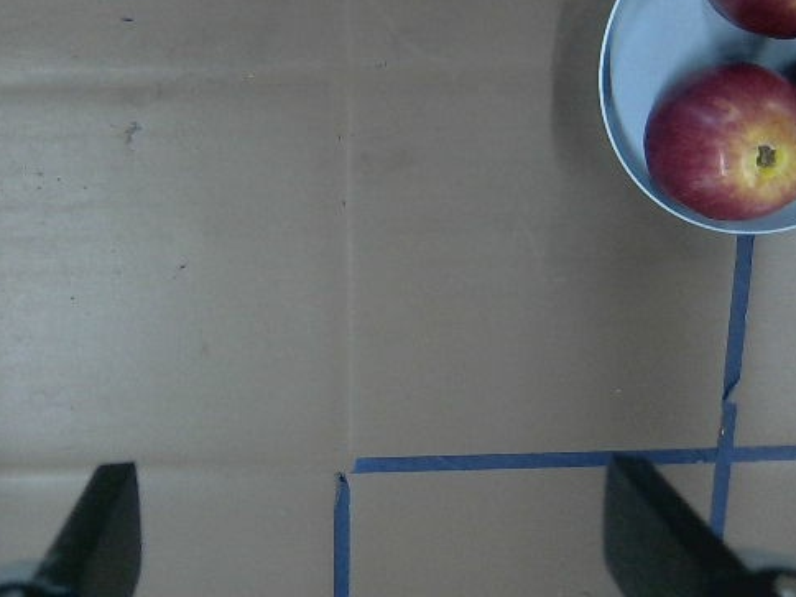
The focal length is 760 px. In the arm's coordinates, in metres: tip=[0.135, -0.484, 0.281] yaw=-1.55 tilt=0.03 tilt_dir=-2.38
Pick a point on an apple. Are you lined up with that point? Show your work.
Apple: at (732, 140)
Where the gripper would land: (325, 242)
Gap right in the image ≈ 0.195 m
Gap up in the image ≈ 0.057 m
Image right, in the arm's axes = (cos(yaw), sin(yaw)) = (cos(-1.55), sin(-1.55)) = (0.021, -1.000)
Image up, in the arm's axes = (-sin(yaw), cos(yaw)) = (1.000, 0.021)
Move = gap right * image right + gap up * image up = 0.195 * (0.021, -1.000) + 0.057 * (1.000, 0.021) = (0.061, -0.194) m
Goal = tip + move = (0.135, -0.484) + (0.061, -0.194) = (0.196, -0.678) m
Length of the move = sqrt(0.061^2 + (-0.194)^2) = 0.203 m
Lined up (within 0.02 m)? 0.203 >= 0.02, so no
